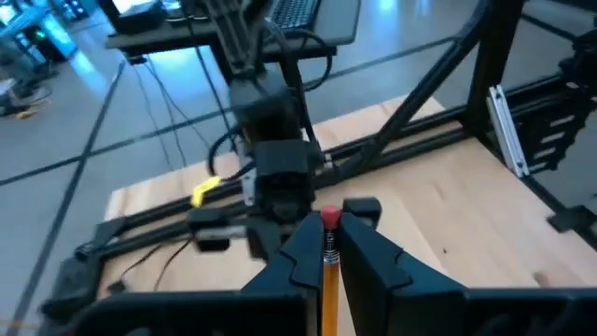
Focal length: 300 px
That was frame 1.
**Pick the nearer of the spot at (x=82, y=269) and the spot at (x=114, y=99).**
the spot at (x=82, y=269)

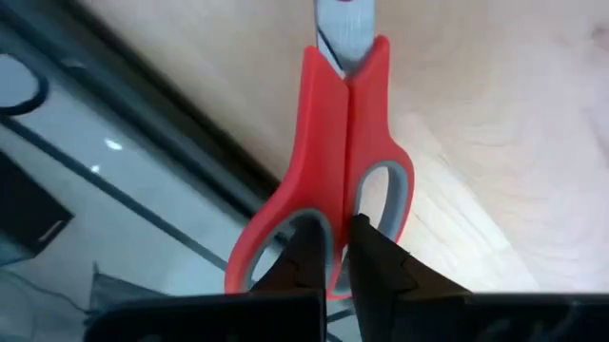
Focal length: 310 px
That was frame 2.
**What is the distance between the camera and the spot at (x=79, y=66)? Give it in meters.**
0.10 m

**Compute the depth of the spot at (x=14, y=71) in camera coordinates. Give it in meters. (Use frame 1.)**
3.31 m

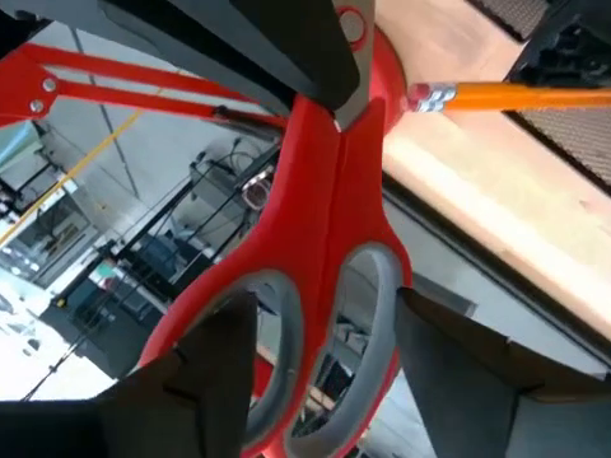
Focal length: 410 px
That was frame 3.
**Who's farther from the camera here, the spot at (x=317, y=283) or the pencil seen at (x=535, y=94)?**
the pencil seen at (x=535, y=94)

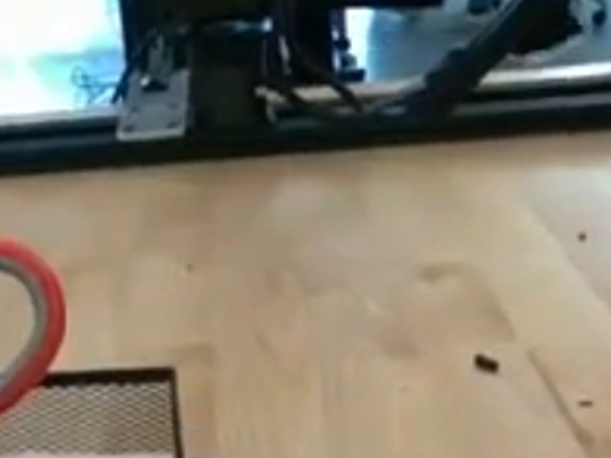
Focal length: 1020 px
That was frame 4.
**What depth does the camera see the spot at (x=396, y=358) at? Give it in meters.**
0.48 m

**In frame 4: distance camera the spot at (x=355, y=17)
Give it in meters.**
1.16 m

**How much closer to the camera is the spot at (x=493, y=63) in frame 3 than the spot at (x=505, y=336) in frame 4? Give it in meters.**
0.20 m

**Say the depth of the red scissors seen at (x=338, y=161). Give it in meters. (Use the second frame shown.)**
0.09 m

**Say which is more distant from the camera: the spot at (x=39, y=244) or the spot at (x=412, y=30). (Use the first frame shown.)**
the spot at (x=412, y=30)

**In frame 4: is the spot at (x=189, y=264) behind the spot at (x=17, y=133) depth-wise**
no

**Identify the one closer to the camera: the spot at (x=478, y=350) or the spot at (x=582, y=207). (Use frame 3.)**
the spot at (x=478, y=350)

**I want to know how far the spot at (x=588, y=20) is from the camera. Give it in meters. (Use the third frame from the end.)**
0.09 m

